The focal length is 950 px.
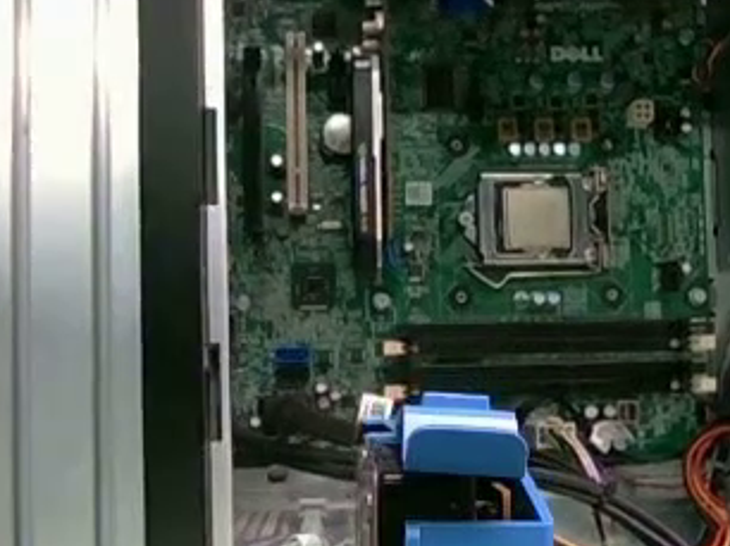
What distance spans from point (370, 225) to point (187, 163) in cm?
10.5

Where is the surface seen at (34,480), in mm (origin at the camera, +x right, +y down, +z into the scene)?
(-162, 102, 457)

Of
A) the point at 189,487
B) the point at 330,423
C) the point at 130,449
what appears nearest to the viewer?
the point at 189,487

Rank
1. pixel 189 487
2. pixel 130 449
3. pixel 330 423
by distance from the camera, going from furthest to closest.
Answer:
pixel 130 449 → pixel 330 423 → pixel 189 487

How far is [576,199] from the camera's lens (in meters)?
0.464

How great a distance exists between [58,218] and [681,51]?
32.3 cm

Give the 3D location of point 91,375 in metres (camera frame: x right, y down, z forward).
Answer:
(-0.134, 0.051, 0.464)

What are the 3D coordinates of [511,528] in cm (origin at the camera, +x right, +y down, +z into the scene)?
(1.9, 3.4, 12.2)

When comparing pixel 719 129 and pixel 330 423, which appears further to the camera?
pixel 719 129

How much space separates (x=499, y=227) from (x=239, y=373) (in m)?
0.143

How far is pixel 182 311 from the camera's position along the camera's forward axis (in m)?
0.297

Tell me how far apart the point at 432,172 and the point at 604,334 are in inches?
4.53

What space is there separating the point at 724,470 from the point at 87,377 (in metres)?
0.311

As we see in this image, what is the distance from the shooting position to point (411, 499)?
130mm

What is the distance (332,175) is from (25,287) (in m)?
0.162

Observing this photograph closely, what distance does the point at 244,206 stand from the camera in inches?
18.06

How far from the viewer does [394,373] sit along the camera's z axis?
447 millimetres

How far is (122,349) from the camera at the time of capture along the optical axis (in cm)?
46.6

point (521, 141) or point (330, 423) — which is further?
point (521, 141)

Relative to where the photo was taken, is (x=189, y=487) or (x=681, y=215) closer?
(x=189, y=487)

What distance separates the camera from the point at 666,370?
0.454m

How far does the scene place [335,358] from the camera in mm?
452

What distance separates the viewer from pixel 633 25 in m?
0.482
